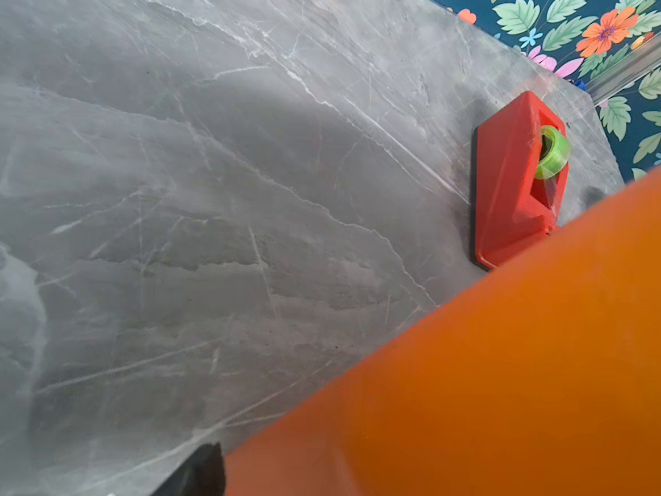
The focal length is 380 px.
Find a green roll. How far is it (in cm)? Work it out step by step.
Pixel: (554, 142)
Opposite edges: (551, 177), (556, 129)
Size in pixels = √((556 - 551)² + (177 - 129)²) = 48 px
True size ≈ 3.9 cm
Distance = focal length · true size / size in pixels = 380 · 3.9 / 48 = 30.9 cm
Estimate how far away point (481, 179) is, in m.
0.358
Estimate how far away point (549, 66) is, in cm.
64.8
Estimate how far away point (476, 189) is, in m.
0.356
